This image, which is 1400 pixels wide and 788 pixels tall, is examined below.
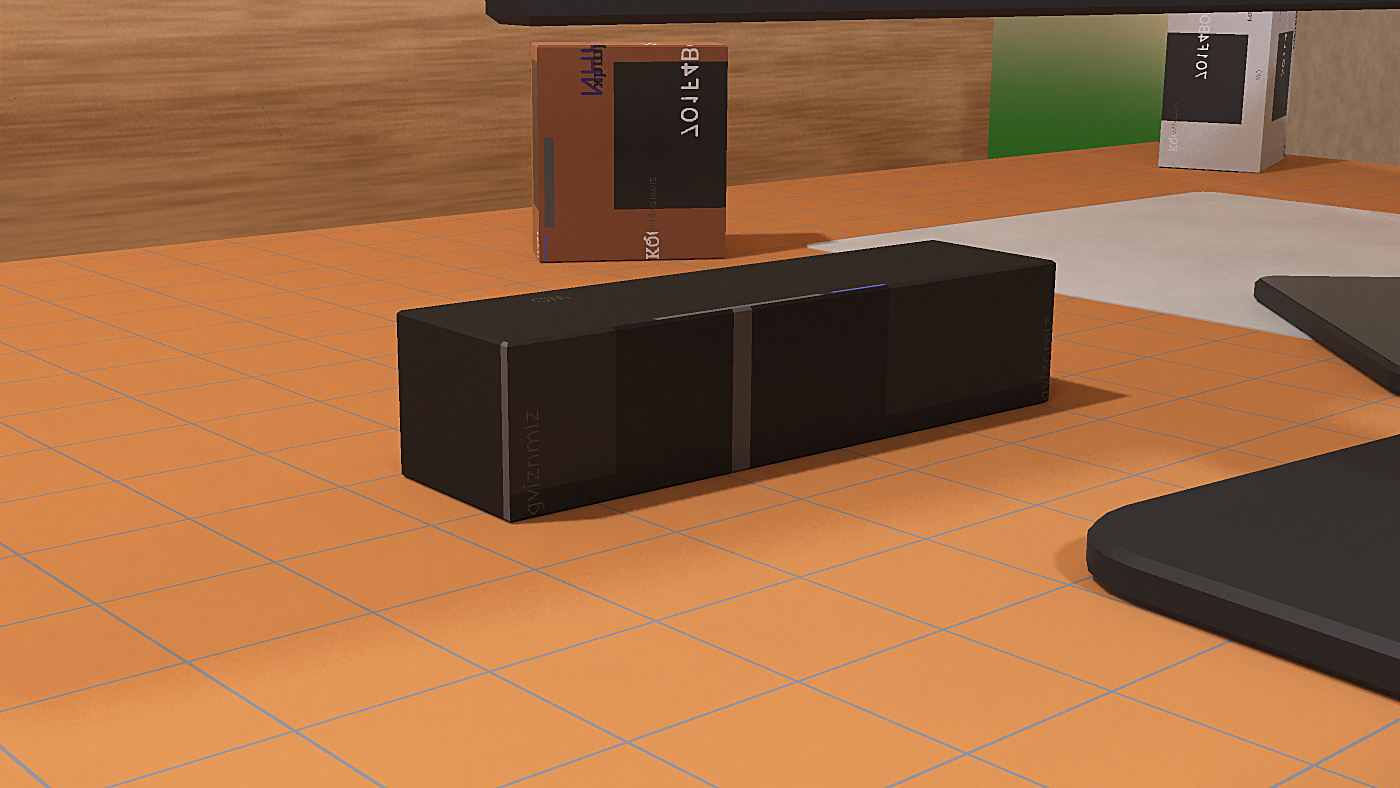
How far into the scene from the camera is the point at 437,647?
32.7 centimetres

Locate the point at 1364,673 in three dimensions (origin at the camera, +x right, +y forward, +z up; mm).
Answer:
(114, 310, -48)

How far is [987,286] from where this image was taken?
1.582ft

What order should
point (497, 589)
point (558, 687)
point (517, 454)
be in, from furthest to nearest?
point (517, 454), point (497, 589), point (558, 687)

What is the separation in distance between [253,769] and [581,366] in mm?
145

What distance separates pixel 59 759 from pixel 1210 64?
897mm

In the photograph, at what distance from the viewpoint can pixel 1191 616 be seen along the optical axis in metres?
0.34

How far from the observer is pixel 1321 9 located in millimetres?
247

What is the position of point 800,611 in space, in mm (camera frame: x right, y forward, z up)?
(19, 346, -42)

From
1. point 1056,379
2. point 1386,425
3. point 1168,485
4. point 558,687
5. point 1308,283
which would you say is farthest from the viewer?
point 1308,283

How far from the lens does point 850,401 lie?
0.46 metres

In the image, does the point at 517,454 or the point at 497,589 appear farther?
the point at 517,454

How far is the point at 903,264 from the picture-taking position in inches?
19.27

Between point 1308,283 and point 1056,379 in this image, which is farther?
point 1308,283

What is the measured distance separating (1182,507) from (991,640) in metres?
0.07

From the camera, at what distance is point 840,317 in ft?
1.47

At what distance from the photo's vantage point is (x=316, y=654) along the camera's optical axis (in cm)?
32.3

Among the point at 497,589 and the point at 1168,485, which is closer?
the point at 497,589

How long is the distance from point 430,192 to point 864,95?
359mm

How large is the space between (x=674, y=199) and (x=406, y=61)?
330 millimetres

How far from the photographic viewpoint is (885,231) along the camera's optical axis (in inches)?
32.23

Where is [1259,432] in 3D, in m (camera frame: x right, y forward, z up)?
(0.148, 0.479, -0.010)

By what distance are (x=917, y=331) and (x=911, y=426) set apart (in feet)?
0.08
